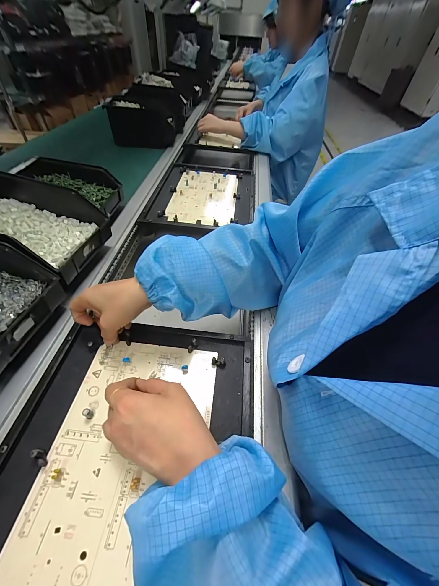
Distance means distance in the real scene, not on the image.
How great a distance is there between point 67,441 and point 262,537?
22.7cm

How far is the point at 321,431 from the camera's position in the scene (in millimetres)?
182

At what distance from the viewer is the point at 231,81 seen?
1.512m

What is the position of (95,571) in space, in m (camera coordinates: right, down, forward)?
(-0.109, 0.246, 0.209)

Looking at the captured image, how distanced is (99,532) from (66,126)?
3.348 feet

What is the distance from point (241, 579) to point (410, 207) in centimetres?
27.8

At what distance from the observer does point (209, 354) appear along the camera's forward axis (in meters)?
0.352

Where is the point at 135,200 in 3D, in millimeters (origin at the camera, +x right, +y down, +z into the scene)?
(-216, -237, 606)

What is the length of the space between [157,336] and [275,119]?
2.717 feet

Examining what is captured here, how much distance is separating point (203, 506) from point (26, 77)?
268.9 centimetres

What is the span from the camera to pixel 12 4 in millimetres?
1488

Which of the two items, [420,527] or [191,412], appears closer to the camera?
[420,527]

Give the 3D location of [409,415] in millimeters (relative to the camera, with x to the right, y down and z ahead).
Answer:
(105, 68, 131)

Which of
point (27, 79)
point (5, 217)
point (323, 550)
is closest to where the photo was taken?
point (323, 550)

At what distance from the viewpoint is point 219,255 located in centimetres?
31.8

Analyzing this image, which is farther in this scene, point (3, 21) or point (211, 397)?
point (3, 21)

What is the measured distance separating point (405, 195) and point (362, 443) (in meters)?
0.185

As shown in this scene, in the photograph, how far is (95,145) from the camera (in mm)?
825

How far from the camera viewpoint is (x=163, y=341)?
36.0 centimetres

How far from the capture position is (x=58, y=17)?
1.721 meters

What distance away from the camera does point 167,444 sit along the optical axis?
7.99 inches

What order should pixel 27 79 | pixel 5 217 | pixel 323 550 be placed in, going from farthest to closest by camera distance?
pixel 27 79
pixel 5 217
pixel 323 550

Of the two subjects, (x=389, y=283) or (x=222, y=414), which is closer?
(x=389, y=283)
